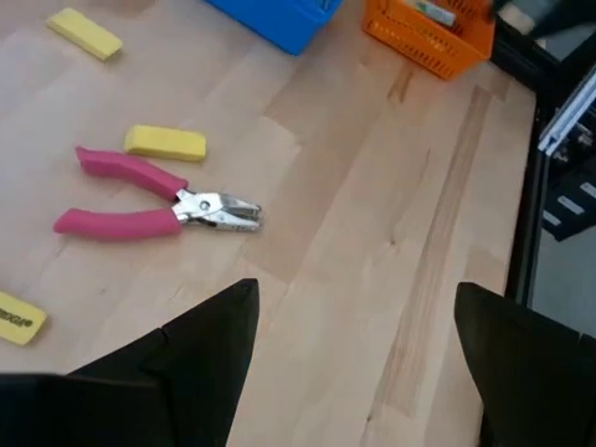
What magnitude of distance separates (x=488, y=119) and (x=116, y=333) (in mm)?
467

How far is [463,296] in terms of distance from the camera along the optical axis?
10.0 cm

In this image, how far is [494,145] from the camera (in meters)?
0.472

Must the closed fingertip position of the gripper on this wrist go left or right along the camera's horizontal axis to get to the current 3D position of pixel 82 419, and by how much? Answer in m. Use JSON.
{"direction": "left", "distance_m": 0.038}

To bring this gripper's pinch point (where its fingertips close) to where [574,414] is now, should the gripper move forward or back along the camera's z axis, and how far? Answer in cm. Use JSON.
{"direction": "back", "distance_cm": 4.8}

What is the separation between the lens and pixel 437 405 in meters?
0.307

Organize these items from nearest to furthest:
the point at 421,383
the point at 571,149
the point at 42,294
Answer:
the point at 42,294
the point at 421,383
the point at 571,149

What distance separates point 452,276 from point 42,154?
0.347 meters

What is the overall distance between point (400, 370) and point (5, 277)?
0.277 meters

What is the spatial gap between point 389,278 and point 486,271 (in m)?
0.113

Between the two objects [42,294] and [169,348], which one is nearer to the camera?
[169,348]

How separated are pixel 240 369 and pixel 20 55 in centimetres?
34.4

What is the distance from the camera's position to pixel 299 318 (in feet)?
0.987

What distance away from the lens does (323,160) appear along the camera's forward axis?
37.3cm

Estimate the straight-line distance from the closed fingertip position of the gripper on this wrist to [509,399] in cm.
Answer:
4.4

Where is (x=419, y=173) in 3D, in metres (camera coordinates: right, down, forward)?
(0.124, -0.052, 0.407)

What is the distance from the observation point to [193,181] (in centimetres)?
32.1

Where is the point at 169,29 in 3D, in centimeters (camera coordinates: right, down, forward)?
(-11.9, -18.1, 38.0)

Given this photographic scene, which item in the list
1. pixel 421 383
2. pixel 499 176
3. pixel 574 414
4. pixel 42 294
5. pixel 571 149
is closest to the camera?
pixel 574 414

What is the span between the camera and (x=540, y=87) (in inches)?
21.57

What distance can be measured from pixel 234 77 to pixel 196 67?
0.034 meters

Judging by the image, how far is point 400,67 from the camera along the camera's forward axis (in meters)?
0.473

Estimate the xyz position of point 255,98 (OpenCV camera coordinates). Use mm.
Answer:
(-40, -116, 378)

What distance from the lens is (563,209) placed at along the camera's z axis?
65.6cm

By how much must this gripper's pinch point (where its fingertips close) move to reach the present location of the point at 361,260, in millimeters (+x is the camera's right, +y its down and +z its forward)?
(39, 11, 232)

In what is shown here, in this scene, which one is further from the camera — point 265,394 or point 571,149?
point 571,149

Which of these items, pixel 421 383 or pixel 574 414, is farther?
pixel 421 383
